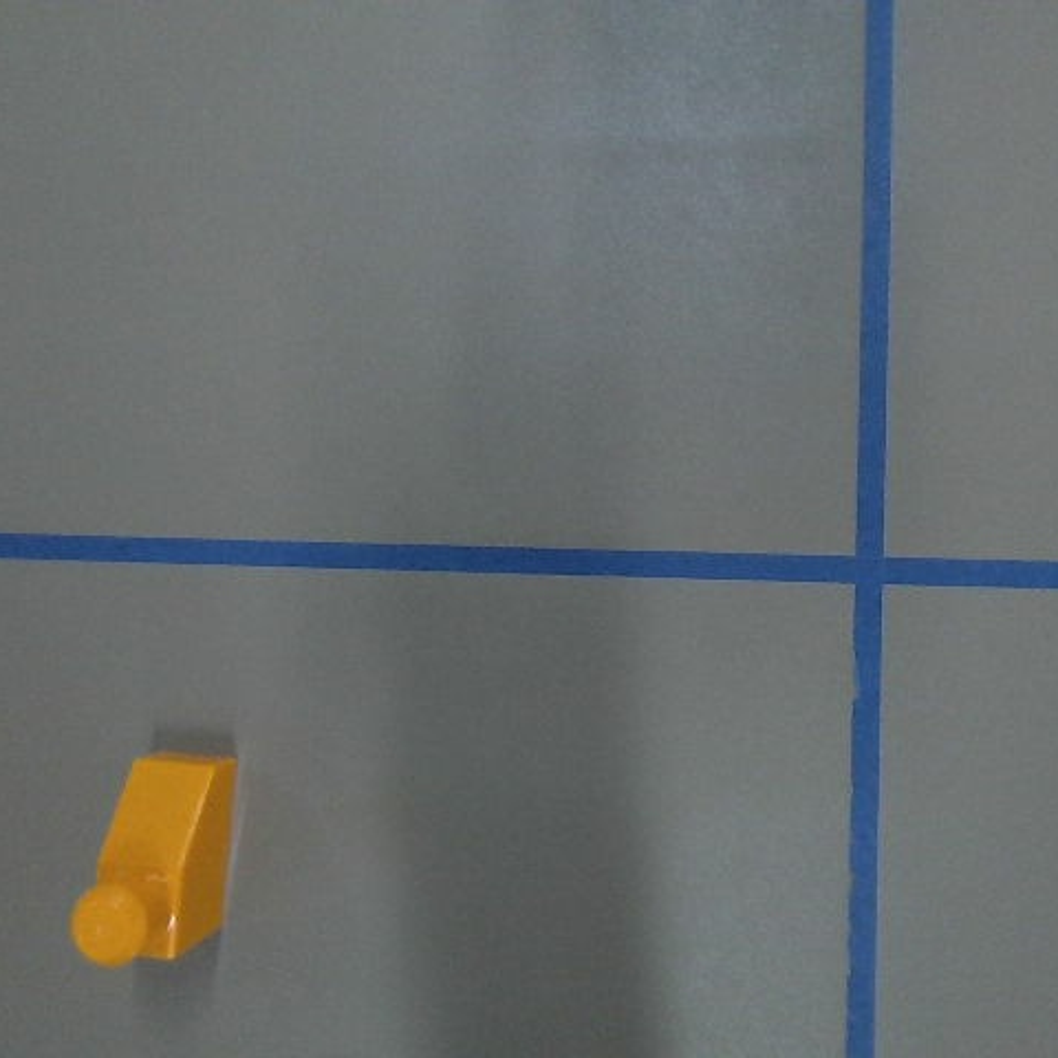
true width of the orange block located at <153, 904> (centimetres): 4.4
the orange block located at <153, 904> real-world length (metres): 0.068
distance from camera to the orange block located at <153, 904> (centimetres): 34.1
